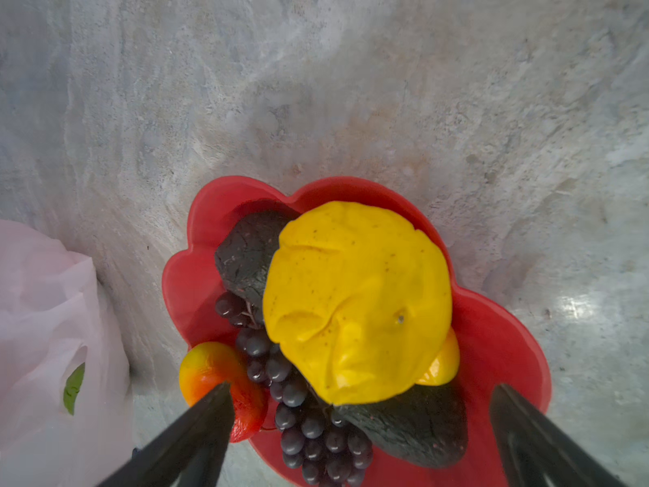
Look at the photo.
Starting at the camera, which would the arm touch after the shorter straight move, the lemon or the mango? -> the lemon
Looking at a transparency of this image from the side where it reads correctly, is the mango to the left or right? -> left
Does the red plate at 499,337 appear somewhere other than right of the photo's centre? -> no
Does moving the lemon a short way to the right in the image take it farther from the mango? -> yes
After exchanging the positions of the mango and the lemon, would the camera see the lemon as the more distant of the two? -> yes
